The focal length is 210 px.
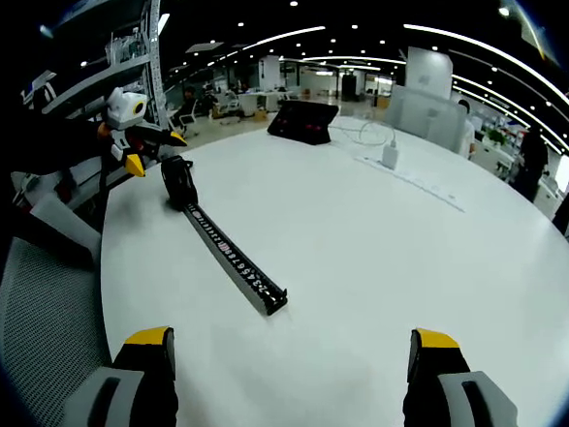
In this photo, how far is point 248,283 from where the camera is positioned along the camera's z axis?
193 millimetres

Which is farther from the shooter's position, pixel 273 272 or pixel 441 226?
pixel 441 226

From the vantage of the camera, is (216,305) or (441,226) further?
(441,226)

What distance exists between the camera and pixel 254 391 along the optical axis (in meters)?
0.117

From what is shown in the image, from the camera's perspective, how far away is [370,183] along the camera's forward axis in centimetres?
37.8

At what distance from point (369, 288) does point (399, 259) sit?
0.214ft

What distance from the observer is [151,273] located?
21.8cm

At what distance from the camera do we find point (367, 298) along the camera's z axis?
184 mm

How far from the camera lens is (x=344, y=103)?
4.687 m

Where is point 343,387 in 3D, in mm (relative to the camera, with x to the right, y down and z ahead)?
(47, 139, 115)

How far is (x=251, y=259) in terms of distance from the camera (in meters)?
0.235

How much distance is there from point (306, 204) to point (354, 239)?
0.323ft

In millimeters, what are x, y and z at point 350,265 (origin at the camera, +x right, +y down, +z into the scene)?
(75, 59, 220)

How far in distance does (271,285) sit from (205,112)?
17.753 ft

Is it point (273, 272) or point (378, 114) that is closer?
point (273, 272)

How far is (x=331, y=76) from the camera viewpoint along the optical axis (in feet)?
15.807

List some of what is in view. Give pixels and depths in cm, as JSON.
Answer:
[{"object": "blade", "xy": [234, 259], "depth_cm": 22.0}, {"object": "case", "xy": [178, 178], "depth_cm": 31.1}]

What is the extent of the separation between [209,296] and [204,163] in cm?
39.1
